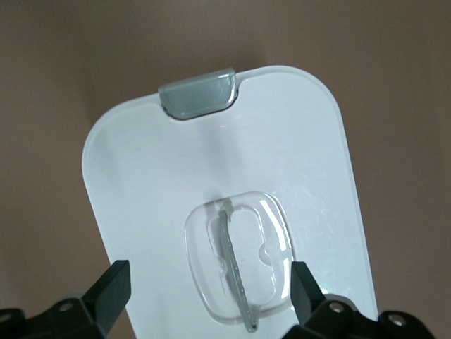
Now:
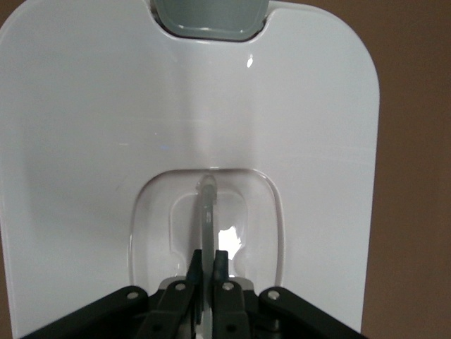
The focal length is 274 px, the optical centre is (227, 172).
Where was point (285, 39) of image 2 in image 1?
[255, 99]
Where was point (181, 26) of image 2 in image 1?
[183, 113]
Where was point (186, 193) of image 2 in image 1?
[214, 217]
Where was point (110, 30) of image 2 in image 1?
[141, 129]
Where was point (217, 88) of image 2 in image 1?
[218, 145]
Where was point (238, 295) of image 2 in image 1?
on the gripper
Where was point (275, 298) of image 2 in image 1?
on the gripper
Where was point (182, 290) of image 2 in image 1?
on the gripper
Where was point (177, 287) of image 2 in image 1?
on the gripper
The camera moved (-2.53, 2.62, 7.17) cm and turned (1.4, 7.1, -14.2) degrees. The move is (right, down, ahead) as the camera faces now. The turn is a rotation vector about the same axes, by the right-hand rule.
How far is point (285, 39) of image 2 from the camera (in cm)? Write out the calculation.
Match in image 1: (255, 99)
Lens distortion: small
Corrected for the turn = (255, 99) rotated by (-1.4, -7.1, 14.2) degrees = (237, 111)
Disparity in y = 111 - 39 = 72 px
Pixels from centre = 111 - 172 = -61 px
Depth = (focal length * move down - pixels from centre * move ahead) / disparity = (274 * 2.62 - (-61) * 7.17) / 72 = (717.88 - (-437.37)) / 72 = 1155.25 / 72 = 16.0 cm
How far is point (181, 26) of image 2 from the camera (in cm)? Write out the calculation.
Match in image 1: (183, 113)
Lens distortion: small
Corrected for the turn = (183, 113) rotated by (-1.4, -7.1, 14.2) degrees = (164, 105)
Disparity in y = 105 - 26 = 79 px
Pixels from centre = 105 - 172 = -67 px
Depth = (focal length * move down - pixels from centre * move ahead) / disparity = (274 * 2.62 - (-67) * 7.17) / 79 = (717.88 - (-480.39)) / 79 = 1198.27 / 79 = 15.2 cm
